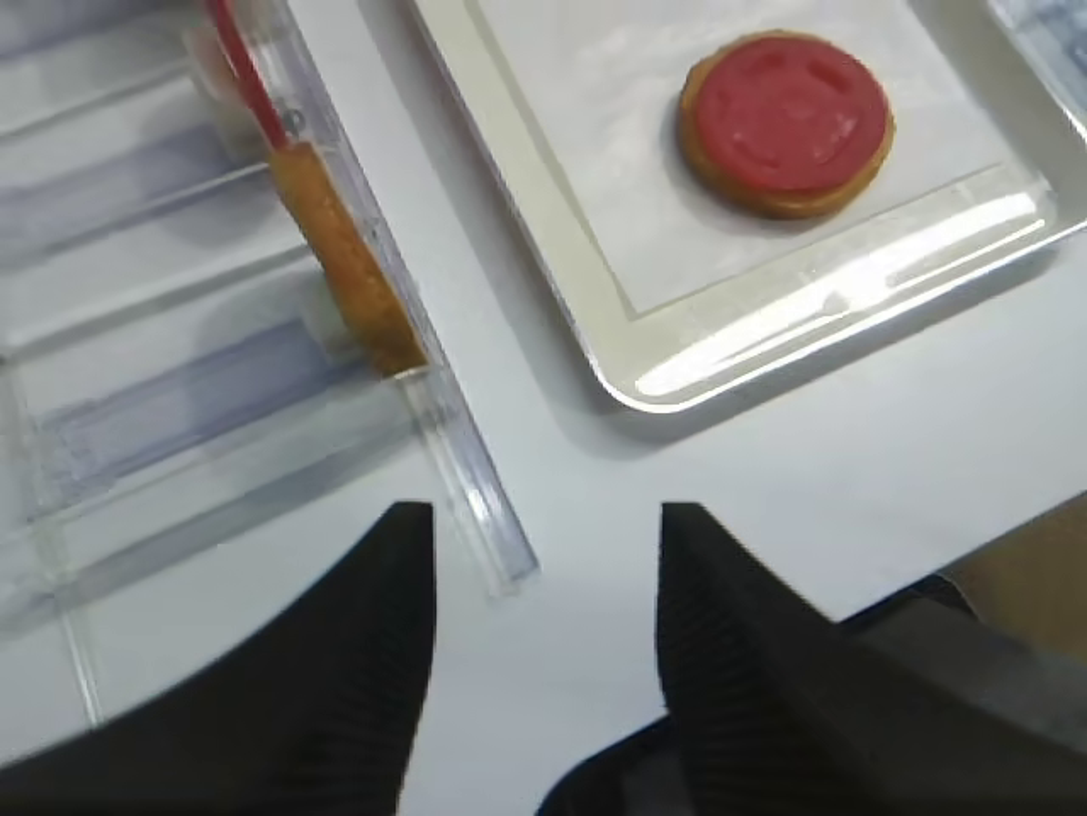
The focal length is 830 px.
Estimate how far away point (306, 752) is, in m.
0.06
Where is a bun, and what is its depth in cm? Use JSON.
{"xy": [787, 114], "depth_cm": 37.9}
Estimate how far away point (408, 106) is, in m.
0.41
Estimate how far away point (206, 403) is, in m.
0.36
